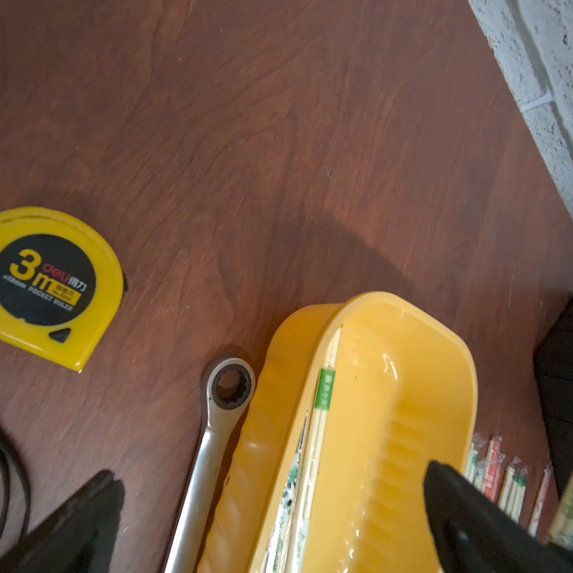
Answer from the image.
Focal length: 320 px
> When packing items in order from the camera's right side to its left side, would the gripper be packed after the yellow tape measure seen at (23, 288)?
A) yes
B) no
B
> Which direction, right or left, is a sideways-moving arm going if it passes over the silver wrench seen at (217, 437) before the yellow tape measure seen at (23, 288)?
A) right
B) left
B
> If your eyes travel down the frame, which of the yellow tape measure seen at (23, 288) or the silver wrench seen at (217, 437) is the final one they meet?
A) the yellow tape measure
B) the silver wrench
B
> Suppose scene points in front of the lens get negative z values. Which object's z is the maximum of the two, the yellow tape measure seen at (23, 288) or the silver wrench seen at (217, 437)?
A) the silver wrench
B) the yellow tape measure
B
